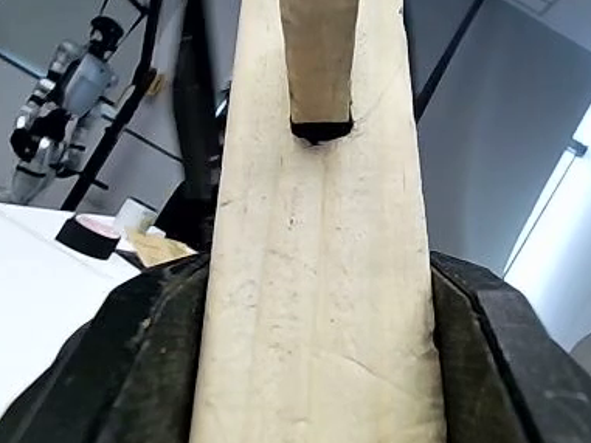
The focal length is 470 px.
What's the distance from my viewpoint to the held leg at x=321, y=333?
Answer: about 8 centimeters
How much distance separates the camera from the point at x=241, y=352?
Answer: about 8 centimeters
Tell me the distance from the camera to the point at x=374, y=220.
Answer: about 9 centimeters
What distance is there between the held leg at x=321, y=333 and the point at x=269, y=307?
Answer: about 1 centimeter
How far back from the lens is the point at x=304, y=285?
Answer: about 8 centimeters
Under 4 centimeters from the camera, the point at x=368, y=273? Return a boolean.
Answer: false
